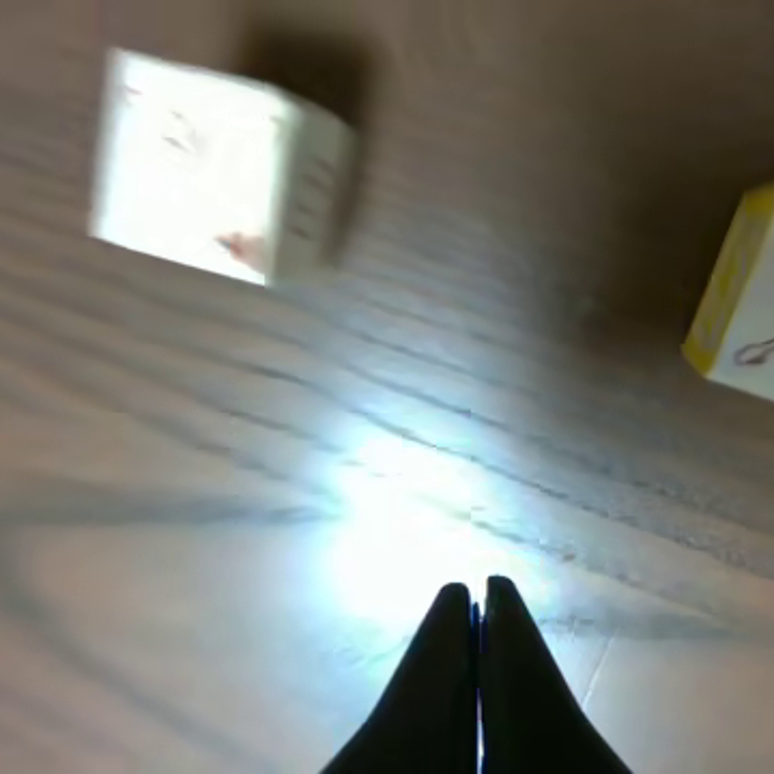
Please indicate whether the robot's gripper is to the left or right of the block @ (224, 158) in the image.
right

Up or down: which image direction moves the gripper away from the block @ (224, 158)?
down

Hey, if I nudge the gripper 2 centimeters forward, are the fingertips going to end up past the block @ (224, 158)?
no

